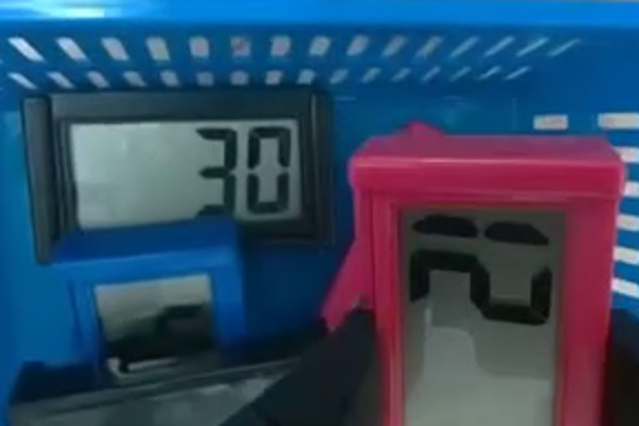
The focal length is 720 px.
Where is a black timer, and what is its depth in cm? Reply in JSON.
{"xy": [145, 156], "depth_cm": 14.3}
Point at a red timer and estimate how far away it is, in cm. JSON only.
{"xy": [484, 209], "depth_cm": 9.2}
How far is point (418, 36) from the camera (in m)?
0.125
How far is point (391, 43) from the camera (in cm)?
12.9
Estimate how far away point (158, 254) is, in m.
0.138
